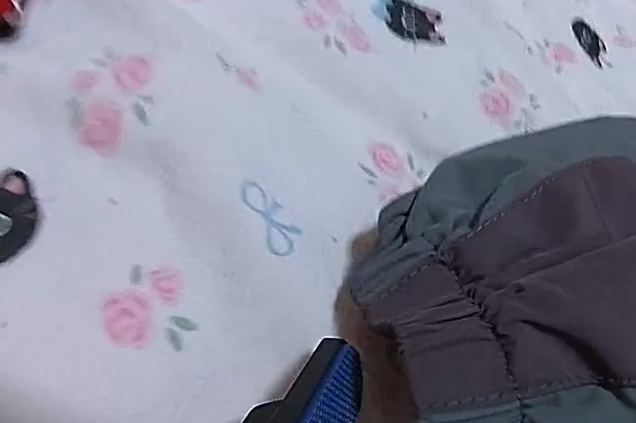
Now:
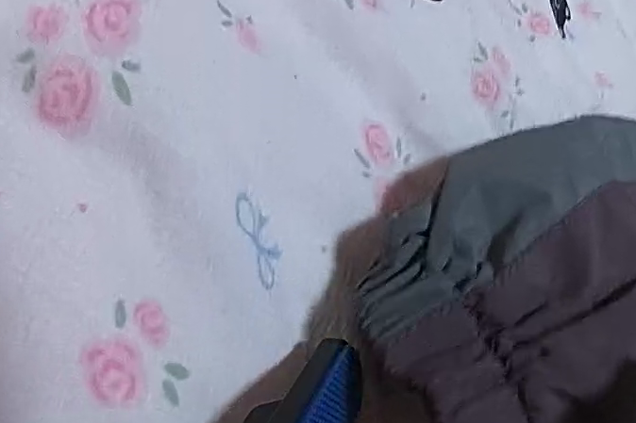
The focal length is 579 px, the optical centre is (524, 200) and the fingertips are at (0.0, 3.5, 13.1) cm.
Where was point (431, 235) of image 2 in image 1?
[412, 212]
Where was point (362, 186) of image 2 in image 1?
[368, 190]
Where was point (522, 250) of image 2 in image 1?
[499, 211]
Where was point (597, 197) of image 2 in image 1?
[592, 165]
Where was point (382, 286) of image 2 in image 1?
[373, 254]
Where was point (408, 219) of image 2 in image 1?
[395, 204]
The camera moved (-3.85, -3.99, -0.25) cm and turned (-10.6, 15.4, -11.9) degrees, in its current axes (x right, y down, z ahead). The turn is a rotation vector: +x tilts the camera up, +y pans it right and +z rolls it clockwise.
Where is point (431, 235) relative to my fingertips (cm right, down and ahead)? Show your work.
Match in image 1: (412, 212)
Lens distortion: small
With the camera's turn undone = (412, 212) rotated by (10.6, -15.4, 11.9) degrees = (246, 56)
Parallax in x = 246 − 431 = -185 px
Pixels from centre = 246 − 524 = -278 px
Depth = (focal length × move right − pixels from centre × move ahead) ÷ parallax = (579 × (-3.85) − (-278) × (-0.25)) ÷ (-185) = (-2229.15 − 69.5) ÷ (-185) = -2298.65 ÷ (-185) = 12.4 cm
Right of the camera = (x − centre x) × depth ÷ focal length = (431 − 524) × 12.4 ÷ 579 = -2.0 cm
Down from the camera = (y − centre y) × depth ÷ focal length = (235 − 200) × 12.4 ÷ 579 = 0.7 cm
From the fingertips = (right, down, depth) − fingertips = (-2.0, 0.7, 12.4) − (0.0, 3.5, 13.1) = (-2.0, -2.8, -0.7) cm
Would closing now pinch that exact spot? no
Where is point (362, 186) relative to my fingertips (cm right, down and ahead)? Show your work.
Match in image 1: (368, 190)
Lens distortion: small
With the camera's turn undone = (368, 190) rotated by (10.6, -15.4, 11.9) degrees = (195, 18)
Parallax in y = 18 − 186 = -168 px
Pixels from centre = 18 − 200 = -182 px
Depth = (focal length × move down − pixels from centre × move ahead) ÷ parallax = (579 × (-3.99) − (-182) × (-0.25)) ÷ (-168) = (-2310.21 − 45.5) ÷ (-168) = -2355.71 ÷ (-168) = 14.0 cm
Right of the camera = (x − centre x) × depth ÷ focal length = (362 − 524) × 14.0 ÷ 579 = -3.9 cm
Down from the camera = (y − centre y) × depth ÷ focal length = (186 − 200) × 14.0 ÷ 579 = -0.3 cm
From the fingertips = (right, down, depth) − fingertips = (-3.9, -0.3, 14.0) − (0.0, 3.5, 13.1) = (-3.9, -3.8, 0.9) cm
Would closing now pinch that exact spot? no
